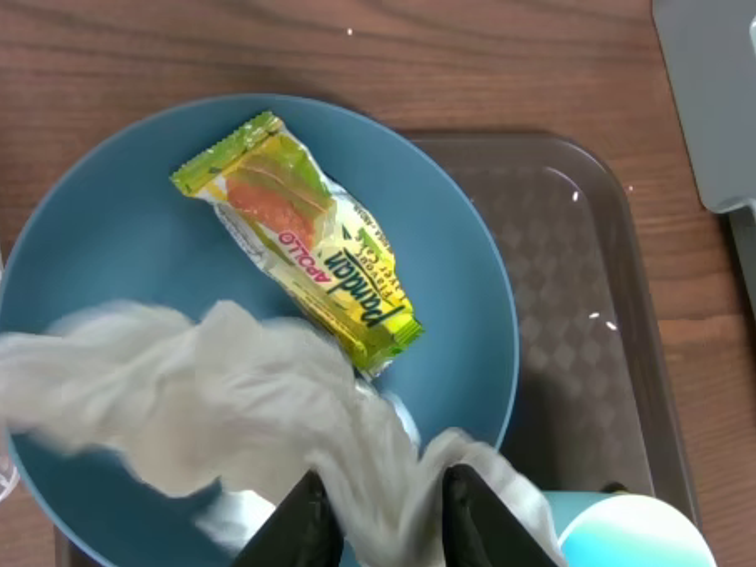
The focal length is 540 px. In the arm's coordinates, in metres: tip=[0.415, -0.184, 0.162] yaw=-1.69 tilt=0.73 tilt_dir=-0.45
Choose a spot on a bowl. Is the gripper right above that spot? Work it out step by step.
Bowl: at (124, 240)
Where the gripper would land: (375, 491)
Error right in the image ≈ -0.075 m
Error up in the image ≈ 0.090 m
Image right, in the arm's axes = (cos(yaw), sin(yaw)) = (cos(-1.69), sin(-1.69)) = (-0.119, -0.993)
Image up, in the arm's axes = (-sin(yaw), cos(yaw)) = (0.993, -0.119)
Move = error right * image right + error up * image up = -0.075 * (-0.119, -0.993) + 0.090 * (0.993, -0.119) = (0.098, 0.064) m
Goal = tip + move = (0.415, -0.184) + (0.098, 0.064) = (0.513, -0.120) m
Distance to move = sqrt(0.098^2 + 0.064^2) = 0.117 m
Lined up (within 0.02 m)? 0.117 >= 0.02, so no
